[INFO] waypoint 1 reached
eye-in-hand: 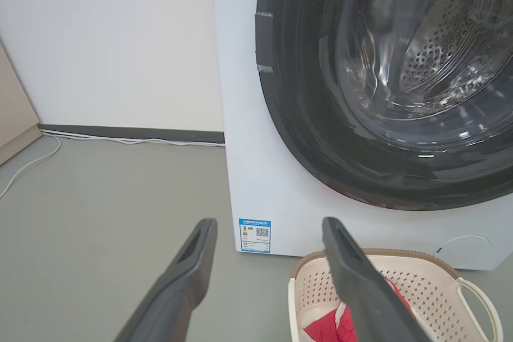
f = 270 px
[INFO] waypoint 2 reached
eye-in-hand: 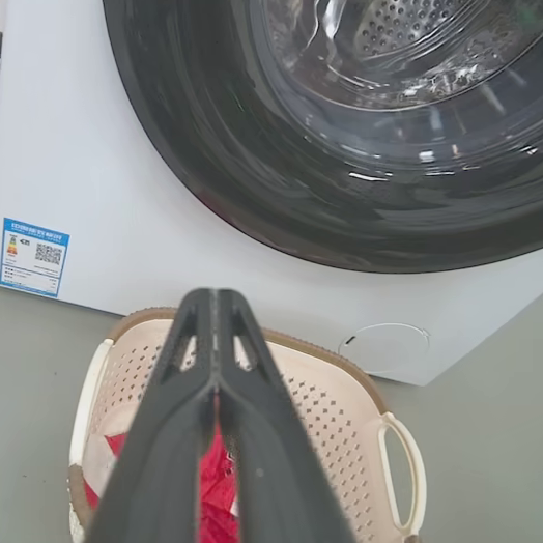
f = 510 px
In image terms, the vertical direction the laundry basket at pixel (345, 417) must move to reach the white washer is up.
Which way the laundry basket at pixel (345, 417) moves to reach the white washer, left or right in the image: left.
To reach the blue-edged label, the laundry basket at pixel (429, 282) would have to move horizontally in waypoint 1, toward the left.
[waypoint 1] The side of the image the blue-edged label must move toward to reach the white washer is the right.
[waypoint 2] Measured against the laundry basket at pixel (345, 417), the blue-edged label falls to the left in the image.
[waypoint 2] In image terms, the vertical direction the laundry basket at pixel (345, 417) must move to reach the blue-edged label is up.
